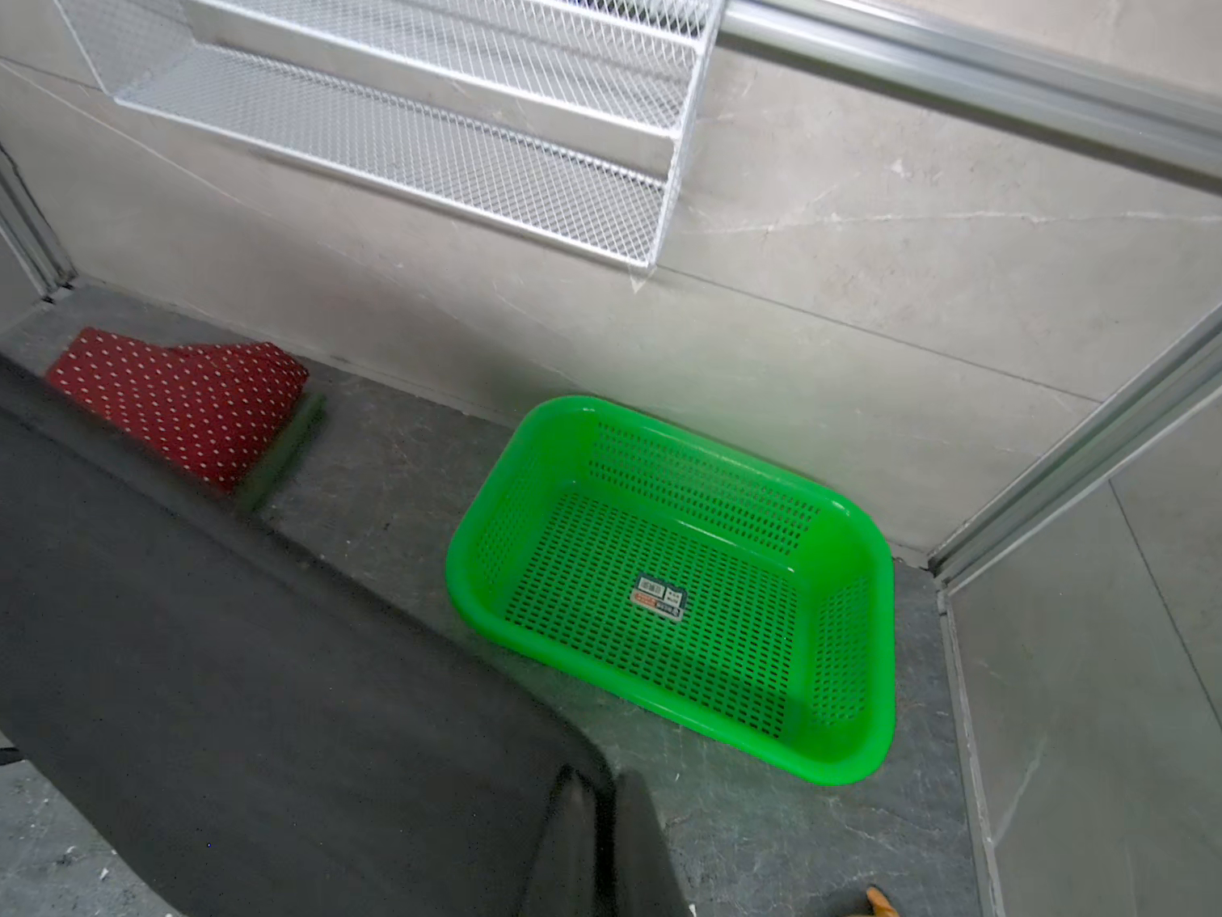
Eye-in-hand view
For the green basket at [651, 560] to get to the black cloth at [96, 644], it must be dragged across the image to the left.
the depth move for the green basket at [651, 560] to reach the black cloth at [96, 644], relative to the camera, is closer
